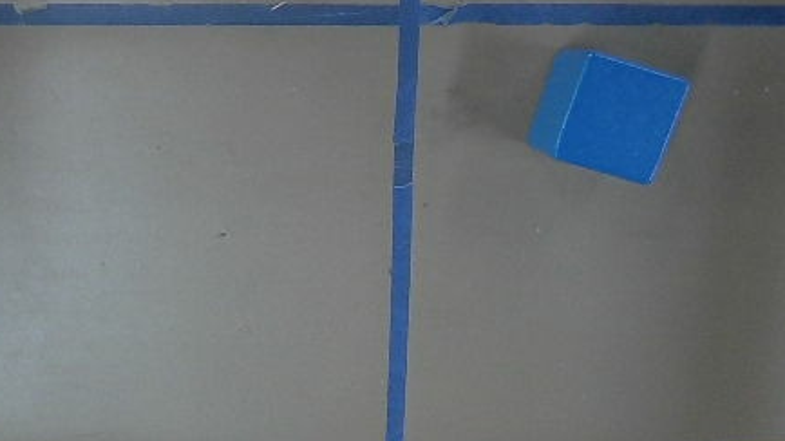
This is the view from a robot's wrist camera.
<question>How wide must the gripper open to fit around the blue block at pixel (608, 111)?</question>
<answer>About 62 mm</answer>
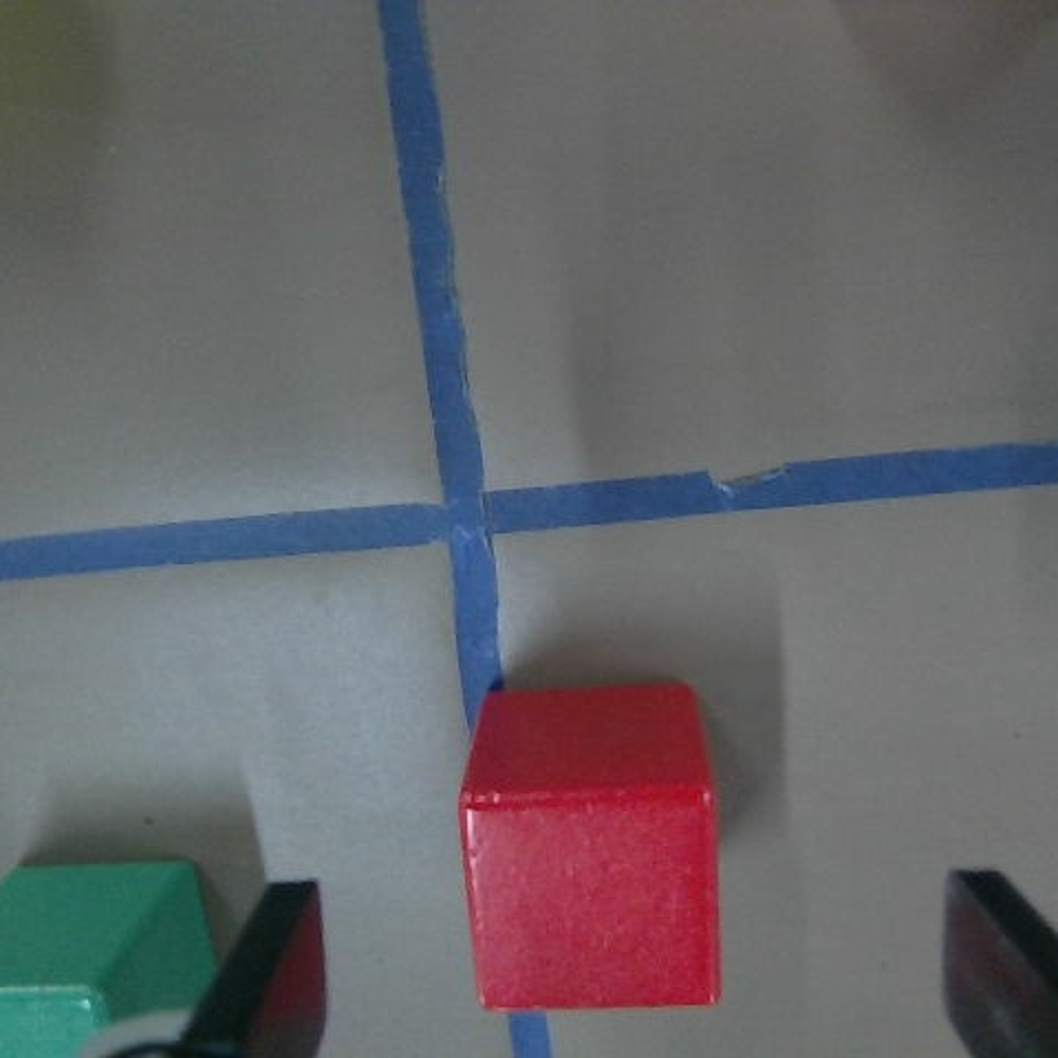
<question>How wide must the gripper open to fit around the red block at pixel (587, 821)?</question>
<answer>About 48 mm</answer>
